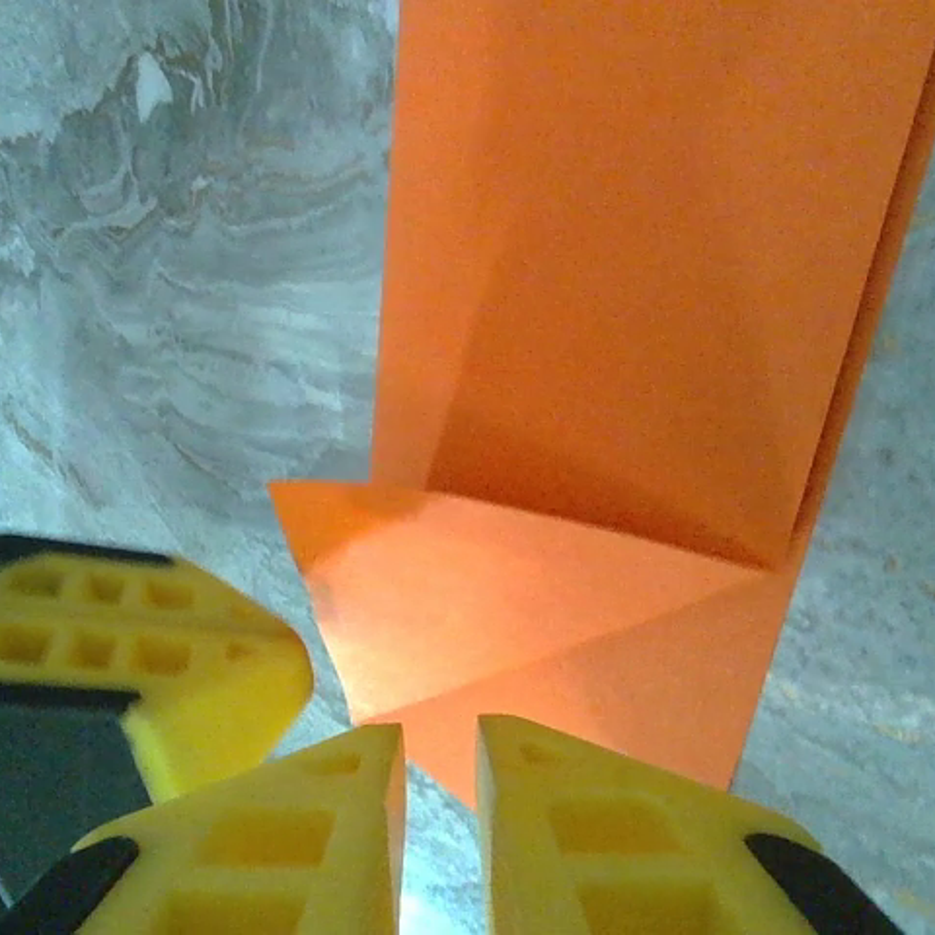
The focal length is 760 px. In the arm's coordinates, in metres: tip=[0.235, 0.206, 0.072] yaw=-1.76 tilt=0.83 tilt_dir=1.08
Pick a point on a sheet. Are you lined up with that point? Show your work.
Sheet: pixel (645, 252)
Spot straight below the gripper: (680, 617)
Gap right in the image ≈ -0.009 m
Gap up in the image ≈ 0.061 m
Image right, in the arm's axes = (cos(yaw), sin(yaw)) = (cos(-1.76), sin(-1.76)) = (-0.188, -0.982)
Image up, in the arm's axes = (-sin(yaw), cos(yaw)) = (0.982, -0.188)
Move = gap right × image right + gap up × image up = -0.009 × (-0.188, -0.982) + 0.061 × (0.982, -0.188) = (0.062, -0.003) m
Target = tip + move = (0.235, 0.206) + (0.062, -0.003) = (0.297, 0.203) m
Length of the move = √(0.062² + (-0.003)²) = 0.062 m
Lined up (within 0.02 m)? 0.062 ≥ 0.02, so no
